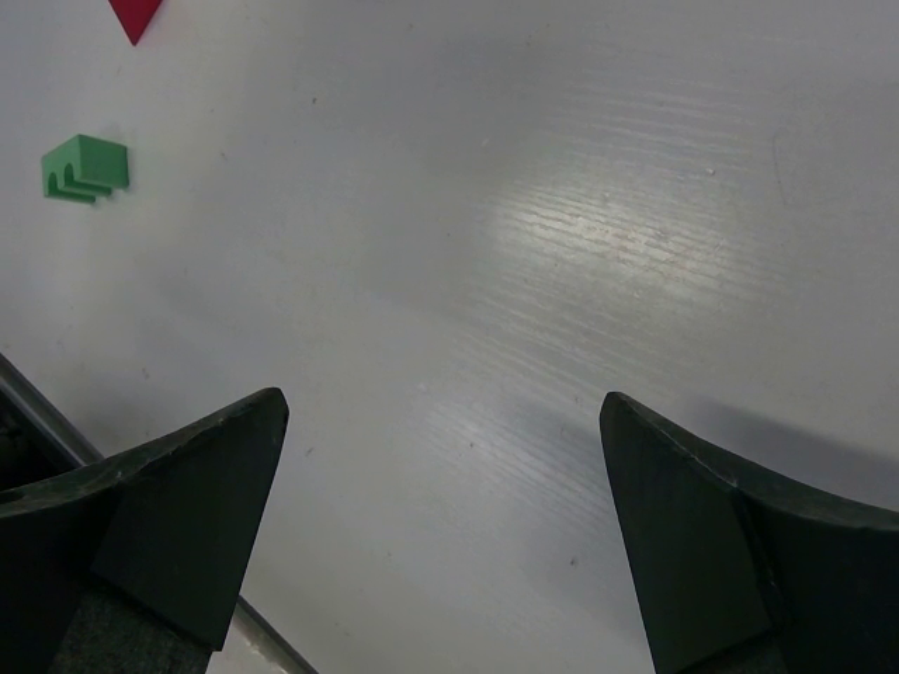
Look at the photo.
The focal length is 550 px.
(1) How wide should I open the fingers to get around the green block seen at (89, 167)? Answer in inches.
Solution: approx. 2.4 in
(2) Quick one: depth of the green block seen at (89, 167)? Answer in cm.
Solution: approx. 35.8 cm
